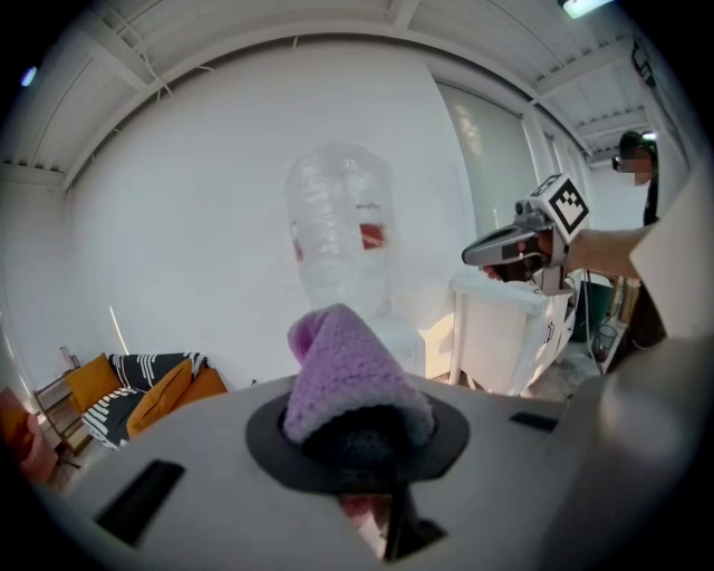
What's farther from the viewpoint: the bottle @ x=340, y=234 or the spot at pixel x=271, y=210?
The spot at pixel x=271, y=210.

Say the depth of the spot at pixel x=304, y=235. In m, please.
0.356 metres.

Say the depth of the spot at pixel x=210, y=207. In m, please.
0.681 metres.

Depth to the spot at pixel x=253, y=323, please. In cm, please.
82.9 centimetres.

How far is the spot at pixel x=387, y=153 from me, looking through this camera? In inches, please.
29.9 inches.

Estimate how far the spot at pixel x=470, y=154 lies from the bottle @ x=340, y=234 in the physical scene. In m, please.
1.354 metres.

